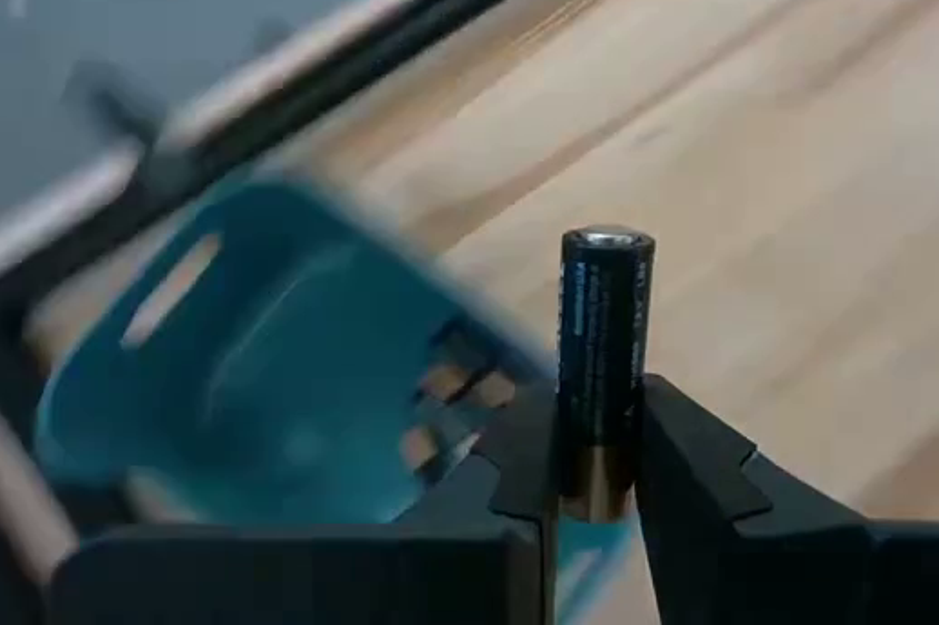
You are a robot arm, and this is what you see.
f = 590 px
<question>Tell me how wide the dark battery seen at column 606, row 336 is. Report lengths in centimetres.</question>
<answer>1.3 cm</answer>
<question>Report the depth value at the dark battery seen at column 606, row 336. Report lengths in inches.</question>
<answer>3.4 in, roughly.</answer>
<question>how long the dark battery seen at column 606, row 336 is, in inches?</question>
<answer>I make the dark battery seen at column 606, row 336 about 1.9 in.</answer>
